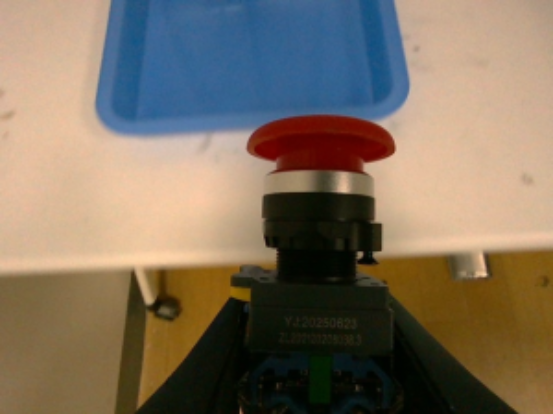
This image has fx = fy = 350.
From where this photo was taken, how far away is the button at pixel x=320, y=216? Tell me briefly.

Roughly 7.6cm.

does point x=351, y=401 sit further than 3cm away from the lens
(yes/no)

Yes

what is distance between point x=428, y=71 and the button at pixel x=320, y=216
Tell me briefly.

approx 31.2cm

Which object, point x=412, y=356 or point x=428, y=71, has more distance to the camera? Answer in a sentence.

I'd go with point x=428, y=71.

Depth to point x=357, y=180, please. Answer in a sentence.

It's roughly 8.0cm from the lens.

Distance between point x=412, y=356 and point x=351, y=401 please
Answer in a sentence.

It's about 1.6cm.

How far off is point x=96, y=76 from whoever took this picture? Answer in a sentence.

I'd say 34.2cm.

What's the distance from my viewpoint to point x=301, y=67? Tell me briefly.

Depth: 33.1cm.

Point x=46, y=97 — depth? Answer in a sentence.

It's roughly 33.9cm from the lens.

